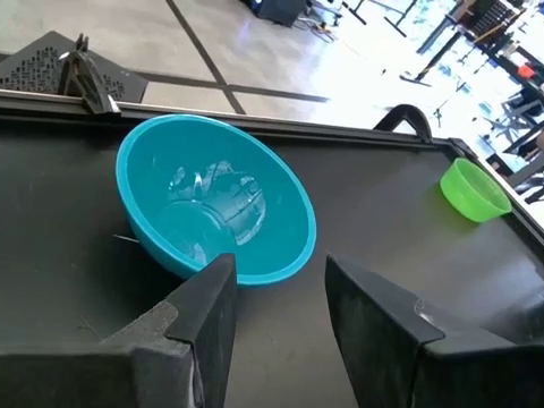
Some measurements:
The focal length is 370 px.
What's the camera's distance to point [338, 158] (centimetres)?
approx. 48.7 centimetres
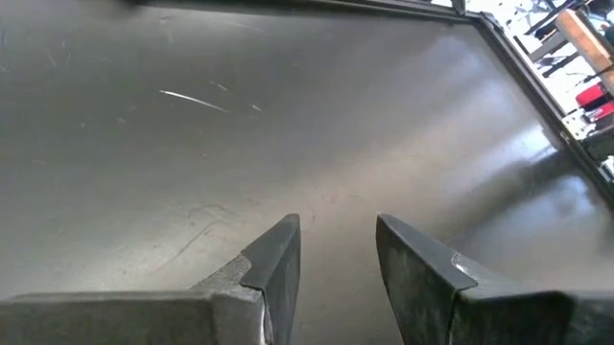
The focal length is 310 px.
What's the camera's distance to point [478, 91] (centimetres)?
approx. 45.8 centimetres
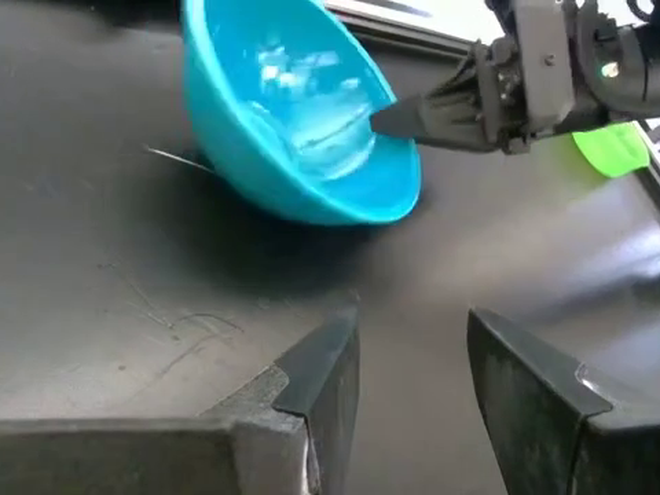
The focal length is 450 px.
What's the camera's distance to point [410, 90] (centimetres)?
approx. 39.1 centimetres
